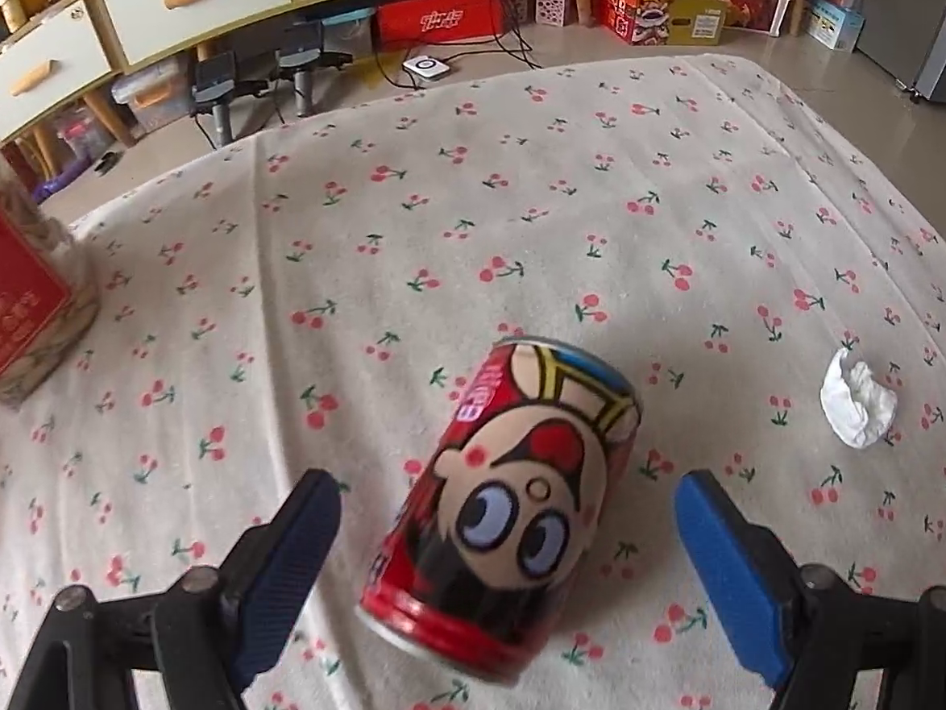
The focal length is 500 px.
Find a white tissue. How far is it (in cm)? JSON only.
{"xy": [860, 405], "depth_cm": 15.0}
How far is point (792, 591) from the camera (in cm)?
6.6
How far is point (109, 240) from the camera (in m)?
0.21
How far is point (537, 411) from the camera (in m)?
0.12
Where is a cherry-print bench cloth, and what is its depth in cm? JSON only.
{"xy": [309, 289], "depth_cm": 19.7}
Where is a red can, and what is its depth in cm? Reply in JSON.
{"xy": [484, 547], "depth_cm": 10.4}
